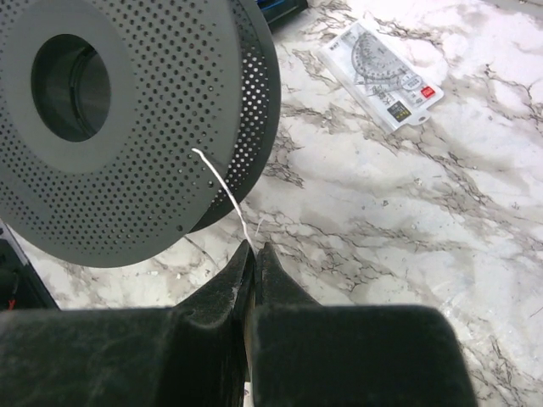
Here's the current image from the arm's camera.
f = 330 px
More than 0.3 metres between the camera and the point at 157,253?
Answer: no
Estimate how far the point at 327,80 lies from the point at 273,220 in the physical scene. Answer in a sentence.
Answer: The Euclidean distance from the point at 273,220 to the point at 327,80 measures 0.211 metres.
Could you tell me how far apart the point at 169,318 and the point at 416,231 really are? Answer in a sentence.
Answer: Measured point to point, the point at 169,318 and the point at 416,231 are 0.377 metres apart.
